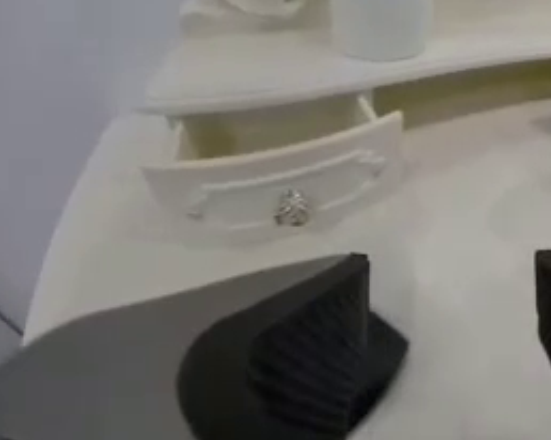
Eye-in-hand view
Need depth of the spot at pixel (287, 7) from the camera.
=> 28.7 cm
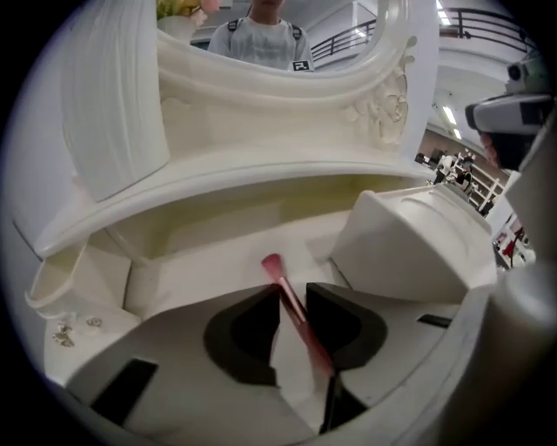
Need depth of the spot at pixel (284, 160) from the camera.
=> 10.3 cm
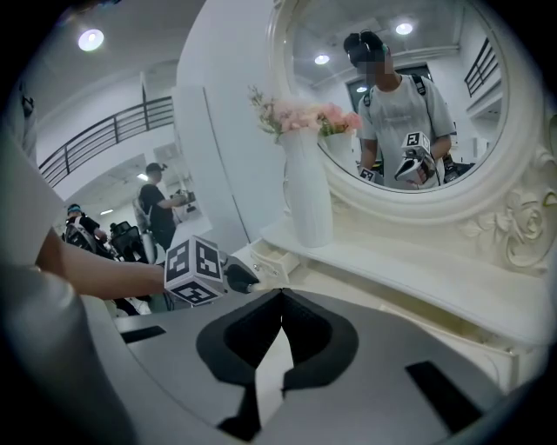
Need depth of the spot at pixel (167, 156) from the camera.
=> 225.4 cm
